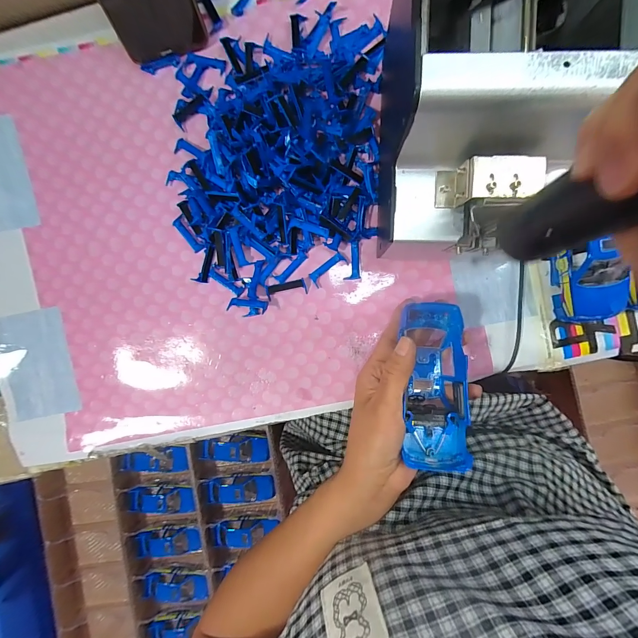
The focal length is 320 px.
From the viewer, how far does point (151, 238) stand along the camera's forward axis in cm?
31.4

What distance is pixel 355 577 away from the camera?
213mm

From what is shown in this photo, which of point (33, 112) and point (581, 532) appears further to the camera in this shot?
point (33, 112)

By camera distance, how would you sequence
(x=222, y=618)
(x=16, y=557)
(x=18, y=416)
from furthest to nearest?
(x=16, y=557) → (x=18, y=416) → (x=222, y=618)

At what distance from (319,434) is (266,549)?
163 millimetres

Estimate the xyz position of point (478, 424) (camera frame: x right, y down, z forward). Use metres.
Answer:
(0.200, 0.132, 0.399)

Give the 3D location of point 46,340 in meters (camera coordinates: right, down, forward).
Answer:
(-0.277, 0.022, 0.322)

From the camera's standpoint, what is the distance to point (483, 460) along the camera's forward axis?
313 millimetres

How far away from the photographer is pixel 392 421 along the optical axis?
241 millimetres

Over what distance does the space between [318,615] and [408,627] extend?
6.4 centimetres

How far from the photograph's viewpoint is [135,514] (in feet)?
2.001

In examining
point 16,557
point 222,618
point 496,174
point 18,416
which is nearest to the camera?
point 496,174

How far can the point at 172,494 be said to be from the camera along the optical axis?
0.612m

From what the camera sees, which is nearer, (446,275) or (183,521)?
(446,275)

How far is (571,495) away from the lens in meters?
0.317

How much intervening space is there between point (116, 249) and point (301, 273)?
0.186m

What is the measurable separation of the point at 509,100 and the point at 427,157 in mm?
72

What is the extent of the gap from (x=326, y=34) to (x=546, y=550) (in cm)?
43.7

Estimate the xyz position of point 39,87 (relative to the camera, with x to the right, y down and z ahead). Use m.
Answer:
(-0.266, -0.220, 0.302)

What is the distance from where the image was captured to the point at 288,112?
0.922 feet

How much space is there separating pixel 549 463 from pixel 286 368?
0.287m

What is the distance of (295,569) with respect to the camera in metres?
0.272

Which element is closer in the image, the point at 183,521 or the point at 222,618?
the point at 222,618
